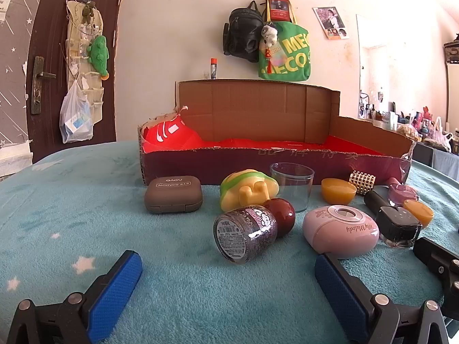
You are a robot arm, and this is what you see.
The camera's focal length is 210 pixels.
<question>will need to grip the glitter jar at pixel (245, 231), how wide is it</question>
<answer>about 1.4 inches</answer>
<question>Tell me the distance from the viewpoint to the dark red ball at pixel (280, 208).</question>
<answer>about 5.1 inches</answer>
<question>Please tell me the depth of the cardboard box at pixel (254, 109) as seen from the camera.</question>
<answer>about 16.7 inches</answer>
